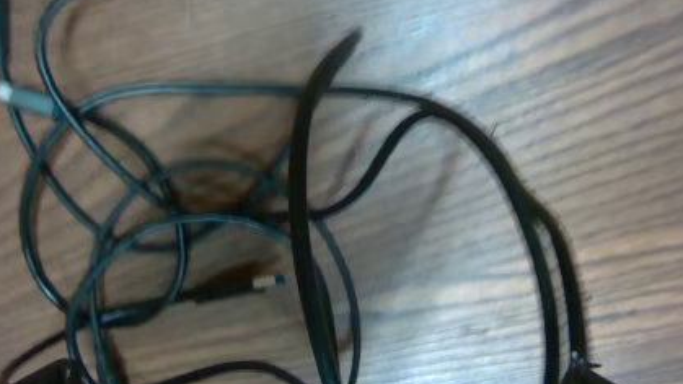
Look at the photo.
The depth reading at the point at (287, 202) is 0.260 meters.
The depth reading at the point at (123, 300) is 0.272 meters.
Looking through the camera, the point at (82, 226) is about 0.265 meters away.
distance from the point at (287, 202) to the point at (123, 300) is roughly 0.102 meters
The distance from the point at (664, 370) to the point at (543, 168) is 0.127 meters.
